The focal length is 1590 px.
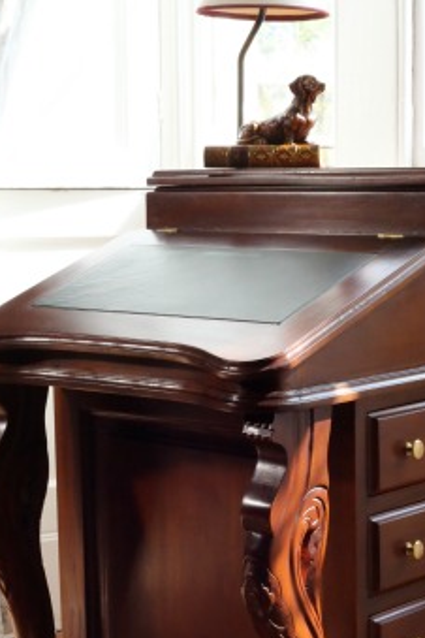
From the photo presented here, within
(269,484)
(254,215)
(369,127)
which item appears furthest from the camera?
(369,127)

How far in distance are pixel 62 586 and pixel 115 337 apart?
0.71 metres

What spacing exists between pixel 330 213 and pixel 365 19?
1358 mm

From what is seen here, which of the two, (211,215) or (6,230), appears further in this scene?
(6,230)

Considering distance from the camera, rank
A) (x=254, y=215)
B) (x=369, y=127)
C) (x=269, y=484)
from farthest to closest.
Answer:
(x=369, y=127)
(x=254, y=215)
(x=269, y=484)

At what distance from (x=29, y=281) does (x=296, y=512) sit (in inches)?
83.0

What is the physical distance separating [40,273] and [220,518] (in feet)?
5.75

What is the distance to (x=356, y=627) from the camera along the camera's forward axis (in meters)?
2.81

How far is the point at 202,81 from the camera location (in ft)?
15.8

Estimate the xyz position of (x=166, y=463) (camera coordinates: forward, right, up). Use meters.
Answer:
(3.09, -0.09, -0.28)

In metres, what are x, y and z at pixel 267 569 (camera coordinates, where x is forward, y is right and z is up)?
(2.62, 0.09, -0.42)

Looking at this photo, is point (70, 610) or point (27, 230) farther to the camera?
point (27, 230)

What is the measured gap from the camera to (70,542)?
3256 millimetres

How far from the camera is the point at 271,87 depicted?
465 cm

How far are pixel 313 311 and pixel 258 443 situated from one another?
0.24 metres

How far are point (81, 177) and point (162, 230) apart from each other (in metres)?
1.37

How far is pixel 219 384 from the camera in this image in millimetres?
2648

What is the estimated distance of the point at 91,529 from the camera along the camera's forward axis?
3.24 meters

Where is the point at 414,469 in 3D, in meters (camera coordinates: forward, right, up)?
(2.91, 0.37, -0.28)

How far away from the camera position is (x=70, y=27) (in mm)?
4627

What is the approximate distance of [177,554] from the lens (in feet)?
10.2

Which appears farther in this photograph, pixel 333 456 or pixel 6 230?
pixel 6 230

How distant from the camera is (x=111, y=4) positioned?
15.4ft
